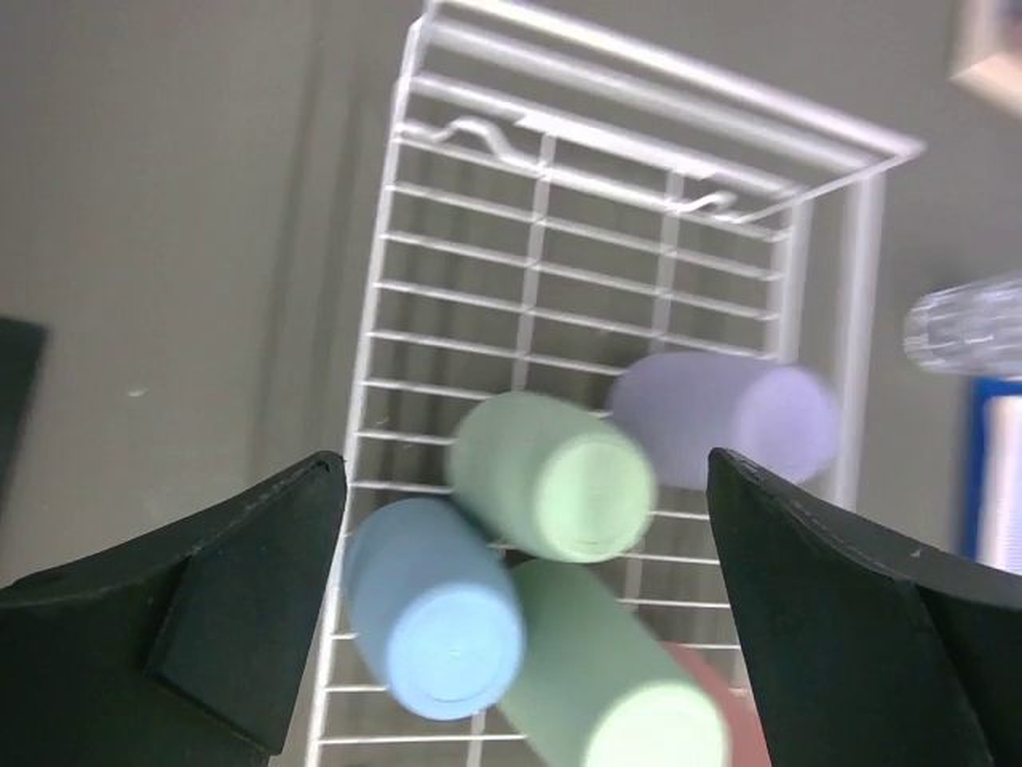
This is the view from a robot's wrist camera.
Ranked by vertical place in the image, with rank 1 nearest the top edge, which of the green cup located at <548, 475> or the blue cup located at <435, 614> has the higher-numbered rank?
The blue cup
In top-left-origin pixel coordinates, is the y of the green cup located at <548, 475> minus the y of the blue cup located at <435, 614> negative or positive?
Negative
